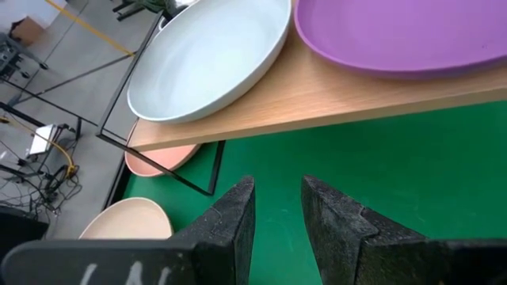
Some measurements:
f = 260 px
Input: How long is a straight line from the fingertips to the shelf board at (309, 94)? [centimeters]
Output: 11.4 cm
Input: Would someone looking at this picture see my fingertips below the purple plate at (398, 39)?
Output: yes
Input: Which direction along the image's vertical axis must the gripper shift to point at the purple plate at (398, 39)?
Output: up
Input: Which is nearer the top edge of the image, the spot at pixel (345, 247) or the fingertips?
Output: the fingertips
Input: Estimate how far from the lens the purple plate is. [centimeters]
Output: 19.2 cm
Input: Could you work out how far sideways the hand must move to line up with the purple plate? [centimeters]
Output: right: 9.8 cm
